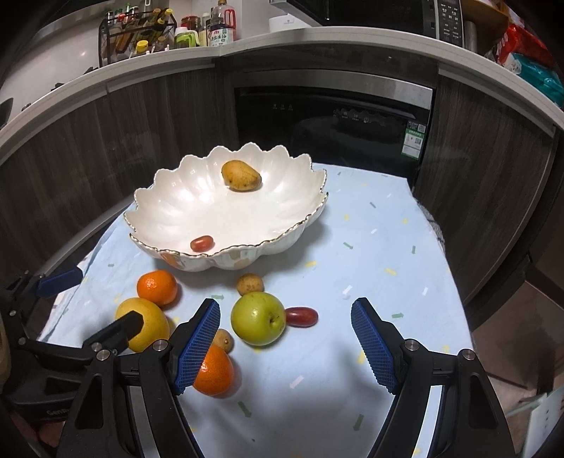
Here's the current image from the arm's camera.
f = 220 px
Q1. Looking at this photo, is the spot at 155,189 or the spot at 261,414 farther from where the picture was taken?
A1. spot at 155,189

Q2. The spot at 412,246 vs the spot at 368,102: is the first one nearer the camera?
A2. Yes.

Q3. What's the spatial distance between the spot at 412,246 and the spot at 368,102, in cm? Roughly is fine. Number only.
A3. 35

